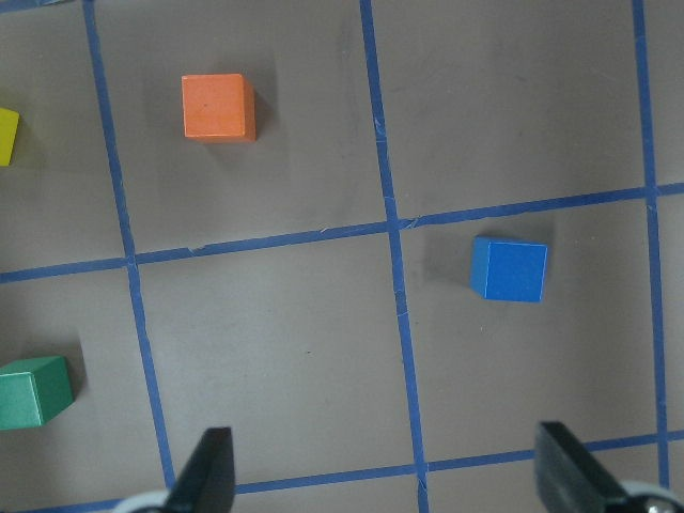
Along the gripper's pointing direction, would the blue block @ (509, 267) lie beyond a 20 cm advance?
yes
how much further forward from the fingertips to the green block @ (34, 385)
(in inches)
~10.0 in
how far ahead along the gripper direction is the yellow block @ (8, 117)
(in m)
~0.284 m
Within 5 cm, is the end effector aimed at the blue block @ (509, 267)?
no
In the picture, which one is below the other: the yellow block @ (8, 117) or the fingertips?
the fingertips
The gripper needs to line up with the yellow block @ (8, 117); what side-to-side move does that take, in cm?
30.3 cm to the left
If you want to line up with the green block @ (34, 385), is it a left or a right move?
left
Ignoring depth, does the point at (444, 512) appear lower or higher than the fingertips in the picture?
lower
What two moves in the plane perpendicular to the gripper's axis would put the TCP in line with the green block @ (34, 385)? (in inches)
10.9 in to the left, then 3.2 in down
